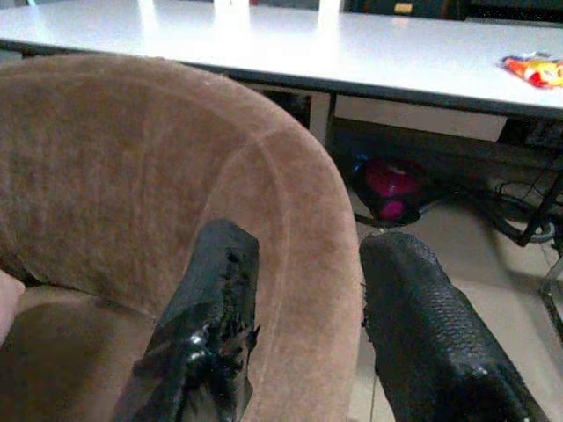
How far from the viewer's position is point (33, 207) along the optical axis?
0.561m

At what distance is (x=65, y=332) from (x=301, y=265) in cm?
45.8

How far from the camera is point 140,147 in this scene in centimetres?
49.5

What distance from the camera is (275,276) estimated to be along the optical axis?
12.46 inches

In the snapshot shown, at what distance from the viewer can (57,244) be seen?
0.577 meters

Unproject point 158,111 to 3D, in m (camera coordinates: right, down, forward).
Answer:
(-0.169, -0.133, 0.490)

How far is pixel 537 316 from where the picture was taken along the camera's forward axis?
1.078m

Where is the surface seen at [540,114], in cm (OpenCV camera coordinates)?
(35.2, -12.8, 48.8)

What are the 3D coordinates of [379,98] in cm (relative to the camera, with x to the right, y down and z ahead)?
(14.5, -16.3, 53.2)

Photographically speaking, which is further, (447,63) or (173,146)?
(447,63)

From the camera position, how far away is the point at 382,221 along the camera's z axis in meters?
1.384

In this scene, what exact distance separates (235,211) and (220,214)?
0.026m

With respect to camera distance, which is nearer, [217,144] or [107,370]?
[217,144]

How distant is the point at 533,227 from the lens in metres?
1.317

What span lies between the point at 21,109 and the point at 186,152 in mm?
292

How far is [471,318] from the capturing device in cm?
6.3

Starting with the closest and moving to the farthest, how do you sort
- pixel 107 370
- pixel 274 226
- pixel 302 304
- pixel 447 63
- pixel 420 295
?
pixel 420 295 < pixel 302 304 < pixel 274 226 < pixel 107 370 < pixel 447 63

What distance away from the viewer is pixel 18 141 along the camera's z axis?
0.544 m

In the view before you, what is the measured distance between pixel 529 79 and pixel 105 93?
2.089ft

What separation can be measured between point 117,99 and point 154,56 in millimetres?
139

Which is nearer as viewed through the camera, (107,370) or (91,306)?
(107,370)

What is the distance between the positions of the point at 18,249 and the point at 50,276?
6.8 centimetres

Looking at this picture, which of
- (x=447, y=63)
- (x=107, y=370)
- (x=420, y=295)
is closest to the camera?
(x=420, y=295)
